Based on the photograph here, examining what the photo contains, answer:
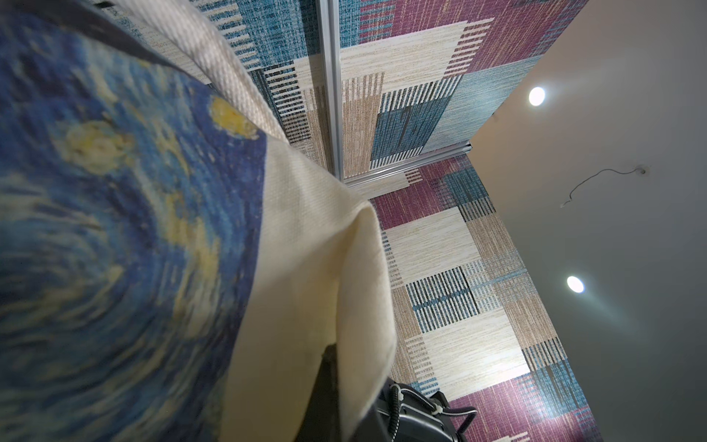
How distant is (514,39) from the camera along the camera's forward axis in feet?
1.84

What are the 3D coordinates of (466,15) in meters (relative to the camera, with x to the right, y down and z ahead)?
(0.238, -0.360, 0.472)

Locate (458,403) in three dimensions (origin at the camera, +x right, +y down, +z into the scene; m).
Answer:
(0.377, 0.574, 0.801)

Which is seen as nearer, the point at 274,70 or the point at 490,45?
the point at 274,70

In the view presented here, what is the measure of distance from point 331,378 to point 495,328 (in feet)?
3.26

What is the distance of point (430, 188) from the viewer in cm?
100.5

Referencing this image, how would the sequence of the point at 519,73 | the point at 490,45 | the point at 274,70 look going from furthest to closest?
the point at 519,73 > the point at 490,45 > the point at 274,70

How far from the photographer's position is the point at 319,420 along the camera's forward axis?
0.06 metres

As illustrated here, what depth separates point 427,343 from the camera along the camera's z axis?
0.85 meters

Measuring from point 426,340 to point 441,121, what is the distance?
695mm

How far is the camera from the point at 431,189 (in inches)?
39.44

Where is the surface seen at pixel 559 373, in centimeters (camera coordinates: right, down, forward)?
(72.0, 49.0, 81.5)

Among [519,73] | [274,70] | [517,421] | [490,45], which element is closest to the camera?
[274,70]

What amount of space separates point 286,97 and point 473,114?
0.63m

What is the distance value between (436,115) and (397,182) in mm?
311

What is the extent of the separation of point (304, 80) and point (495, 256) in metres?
0.86

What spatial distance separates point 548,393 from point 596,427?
16.4 centimetres

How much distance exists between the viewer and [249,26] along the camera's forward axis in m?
0.40

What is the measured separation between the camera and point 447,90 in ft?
2.18

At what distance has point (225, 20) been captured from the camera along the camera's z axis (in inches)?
14.93

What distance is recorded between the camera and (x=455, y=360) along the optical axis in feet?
2.73

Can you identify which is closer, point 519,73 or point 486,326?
point 519,73
